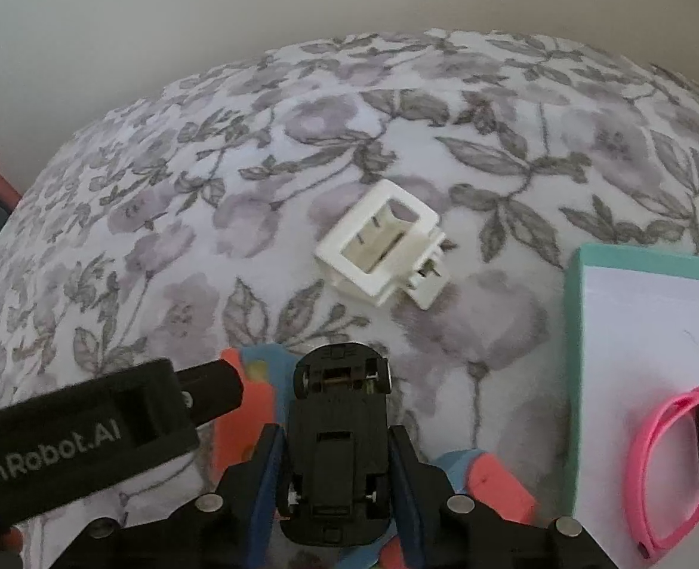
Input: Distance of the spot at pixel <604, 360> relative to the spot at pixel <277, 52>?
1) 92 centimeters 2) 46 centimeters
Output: 2
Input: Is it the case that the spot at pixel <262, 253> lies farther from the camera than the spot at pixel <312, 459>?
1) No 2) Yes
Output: 2
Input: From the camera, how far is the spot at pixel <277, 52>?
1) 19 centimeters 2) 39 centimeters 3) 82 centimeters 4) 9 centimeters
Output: 2
